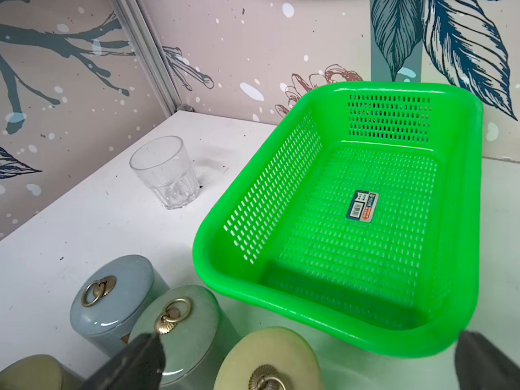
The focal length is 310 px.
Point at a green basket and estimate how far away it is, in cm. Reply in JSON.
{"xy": [379, 282], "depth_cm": 35.0}
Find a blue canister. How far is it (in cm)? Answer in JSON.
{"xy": [119, 290], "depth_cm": 29.5}
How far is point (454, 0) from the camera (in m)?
0.427
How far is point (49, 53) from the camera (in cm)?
59.9
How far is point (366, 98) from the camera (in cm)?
50.8
